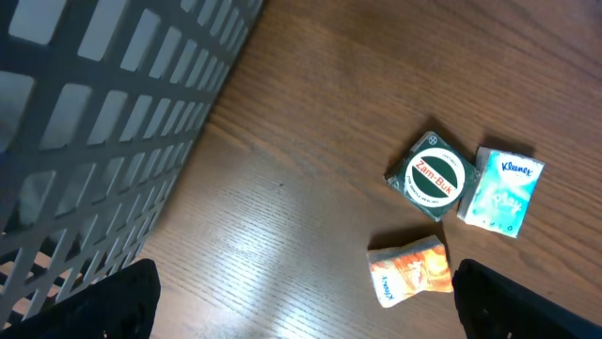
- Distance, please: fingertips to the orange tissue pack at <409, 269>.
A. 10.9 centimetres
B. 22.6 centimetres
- B
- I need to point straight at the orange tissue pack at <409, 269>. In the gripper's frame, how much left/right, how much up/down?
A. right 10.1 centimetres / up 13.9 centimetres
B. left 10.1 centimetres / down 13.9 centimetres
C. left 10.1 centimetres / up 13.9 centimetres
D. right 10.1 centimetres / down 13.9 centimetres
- D
